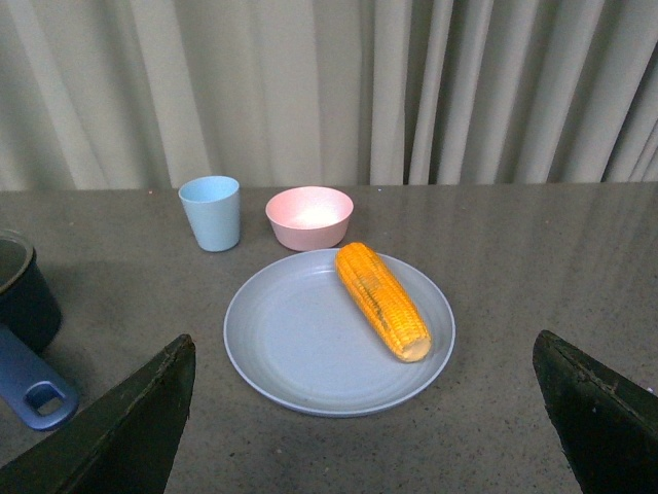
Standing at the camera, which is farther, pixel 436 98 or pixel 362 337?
pixel 436 98

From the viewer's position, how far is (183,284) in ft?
1.636

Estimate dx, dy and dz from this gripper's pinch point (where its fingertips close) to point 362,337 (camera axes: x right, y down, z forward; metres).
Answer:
(0.026, 0.063, 0.313)

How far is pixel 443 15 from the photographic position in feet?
1.837

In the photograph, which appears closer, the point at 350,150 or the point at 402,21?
the point at 402,21

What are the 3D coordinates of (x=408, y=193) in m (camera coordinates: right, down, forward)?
(0.135, -0.099, 0.698)

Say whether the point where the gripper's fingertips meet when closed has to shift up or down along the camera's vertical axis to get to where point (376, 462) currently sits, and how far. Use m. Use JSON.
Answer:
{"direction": "down", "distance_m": 0.139}

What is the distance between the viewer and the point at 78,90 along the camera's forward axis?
625 mm

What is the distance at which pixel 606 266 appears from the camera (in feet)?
1.706

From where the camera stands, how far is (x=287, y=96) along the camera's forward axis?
2.062 ft

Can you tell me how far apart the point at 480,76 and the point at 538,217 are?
235 mm

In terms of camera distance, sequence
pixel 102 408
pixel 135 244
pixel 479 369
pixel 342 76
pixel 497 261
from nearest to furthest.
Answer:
pixel 102 408 → pixel 479 369 → pixel 497 261 → pixel 135 244 → pixel 342 76

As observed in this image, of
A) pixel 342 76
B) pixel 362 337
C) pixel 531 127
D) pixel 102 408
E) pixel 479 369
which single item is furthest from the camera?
pixel 531 127

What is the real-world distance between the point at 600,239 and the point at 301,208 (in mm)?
428

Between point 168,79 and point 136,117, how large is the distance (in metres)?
0.116

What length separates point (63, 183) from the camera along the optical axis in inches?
29.80

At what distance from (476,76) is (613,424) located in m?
0.627

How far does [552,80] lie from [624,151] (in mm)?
185

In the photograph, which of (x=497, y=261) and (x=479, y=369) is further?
(x=497, y=261)

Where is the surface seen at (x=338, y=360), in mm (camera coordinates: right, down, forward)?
(9, 104, 390)

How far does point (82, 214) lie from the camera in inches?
25.57

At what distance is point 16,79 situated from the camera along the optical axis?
648 mm

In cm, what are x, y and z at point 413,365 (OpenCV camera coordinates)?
(7.8, 10.5, 37.6)

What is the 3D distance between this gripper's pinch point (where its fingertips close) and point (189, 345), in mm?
41

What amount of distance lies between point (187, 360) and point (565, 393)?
0.084 meters

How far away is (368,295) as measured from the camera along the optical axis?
40.9 cm

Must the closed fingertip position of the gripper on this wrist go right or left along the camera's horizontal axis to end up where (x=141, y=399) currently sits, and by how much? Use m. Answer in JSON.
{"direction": "left", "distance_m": 0.042}
